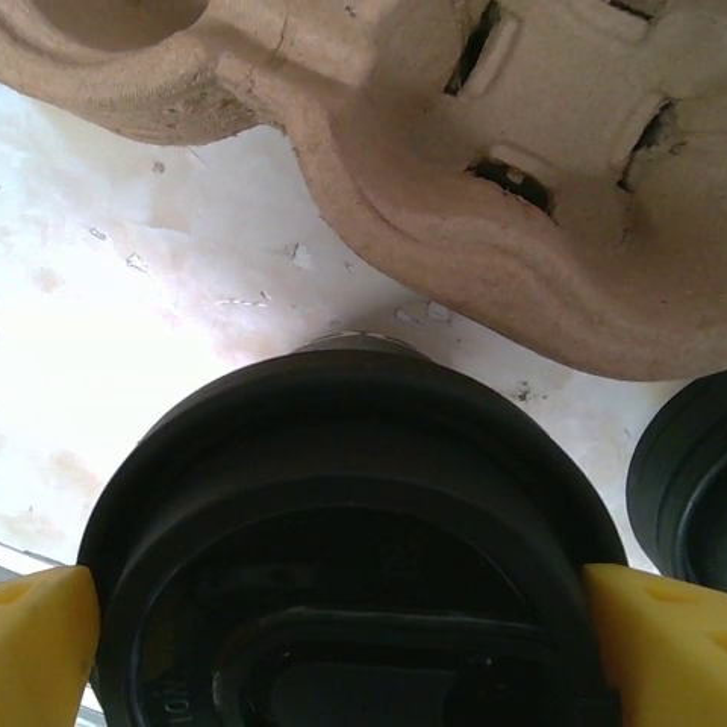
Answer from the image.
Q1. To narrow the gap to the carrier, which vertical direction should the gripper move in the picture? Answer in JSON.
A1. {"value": "up"}

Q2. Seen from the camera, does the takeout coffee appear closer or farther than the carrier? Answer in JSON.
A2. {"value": "closer"}

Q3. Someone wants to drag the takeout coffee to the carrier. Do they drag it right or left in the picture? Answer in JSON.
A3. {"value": "right"}

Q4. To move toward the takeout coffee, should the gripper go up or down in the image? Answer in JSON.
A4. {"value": "up"}

